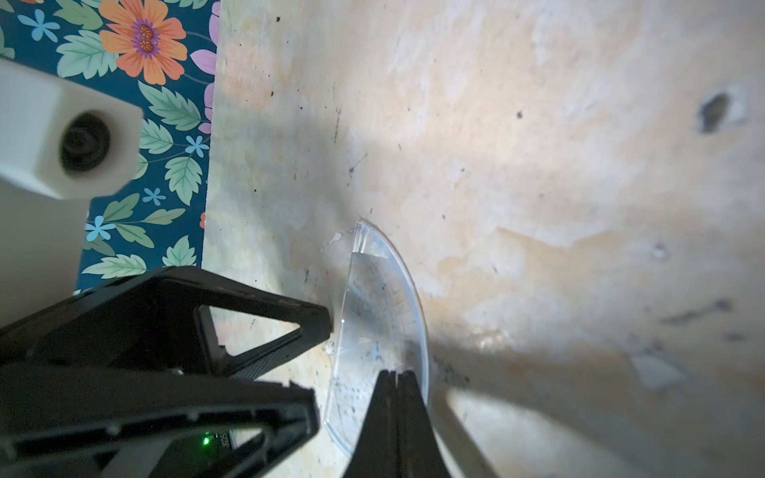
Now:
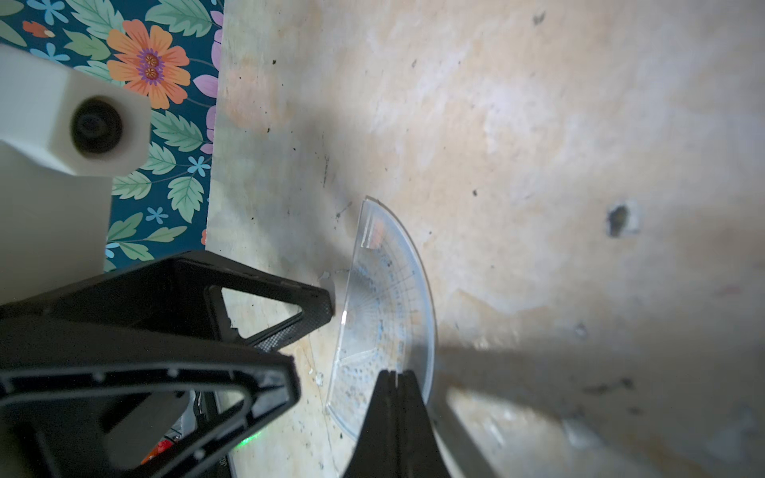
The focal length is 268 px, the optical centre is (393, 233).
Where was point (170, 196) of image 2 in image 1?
[167, 177]
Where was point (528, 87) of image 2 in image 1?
out of view
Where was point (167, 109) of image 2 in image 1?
[164, 85]
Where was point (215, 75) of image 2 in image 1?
[213, 51]
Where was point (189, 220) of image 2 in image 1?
[187, 202]
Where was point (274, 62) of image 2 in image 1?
[278, 19]
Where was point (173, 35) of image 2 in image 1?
[169, 5]
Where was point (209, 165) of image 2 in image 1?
[208, 145]
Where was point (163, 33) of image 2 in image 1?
[158, 3]
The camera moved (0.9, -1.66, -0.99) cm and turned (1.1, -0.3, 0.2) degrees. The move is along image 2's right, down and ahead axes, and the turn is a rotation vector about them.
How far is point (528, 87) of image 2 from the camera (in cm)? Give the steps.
In image 1: out of view, so can't triangulate
Estimated depth ≈ 7.0 cm
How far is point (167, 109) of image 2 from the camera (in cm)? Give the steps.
In image 1: (164, 85)
Lens distortion: small, but non-square pixels can throw off triangulation
Estimated depth ≈ 43.4 cm
